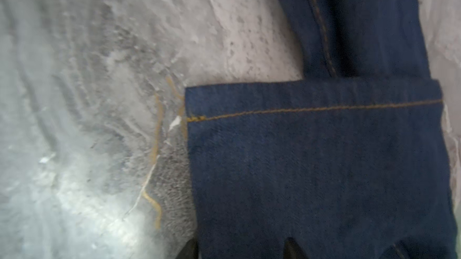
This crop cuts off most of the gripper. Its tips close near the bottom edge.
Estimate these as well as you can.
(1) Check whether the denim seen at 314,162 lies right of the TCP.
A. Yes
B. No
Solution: A
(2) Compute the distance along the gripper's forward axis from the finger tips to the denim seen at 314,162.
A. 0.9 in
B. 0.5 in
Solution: A
